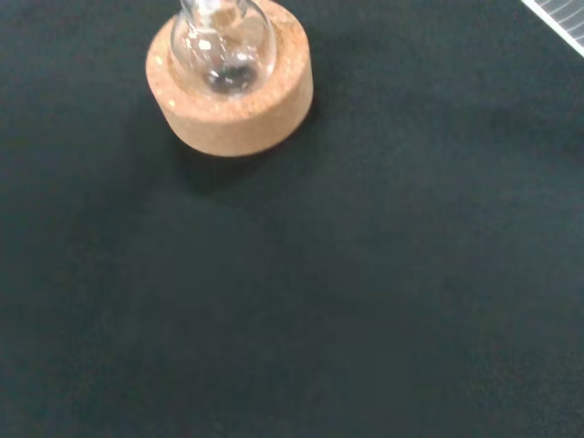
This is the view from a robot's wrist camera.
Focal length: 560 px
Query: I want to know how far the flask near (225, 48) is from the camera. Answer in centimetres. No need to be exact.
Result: 24 centimetres
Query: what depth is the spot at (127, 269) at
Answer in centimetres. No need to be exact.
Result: 25 centimetres
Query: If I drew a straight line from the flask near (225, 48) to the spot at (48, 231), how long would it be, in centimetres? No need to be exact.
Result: 12 centimetres
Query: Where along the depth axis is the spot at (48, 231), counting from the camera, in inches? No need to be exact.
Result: 10 inches
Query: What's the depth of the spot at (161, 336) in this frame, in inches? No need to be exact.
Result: 9 inches
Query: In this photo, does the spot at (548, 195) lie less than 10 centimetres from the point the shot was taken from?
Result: nope
